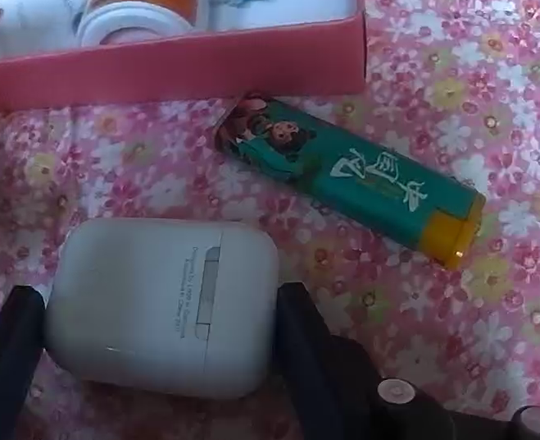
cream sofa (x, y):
not in frame
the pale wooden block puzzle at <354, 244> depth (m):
not in the image
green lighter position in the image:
<357, 185>
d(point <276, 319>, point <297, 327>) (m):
0.01
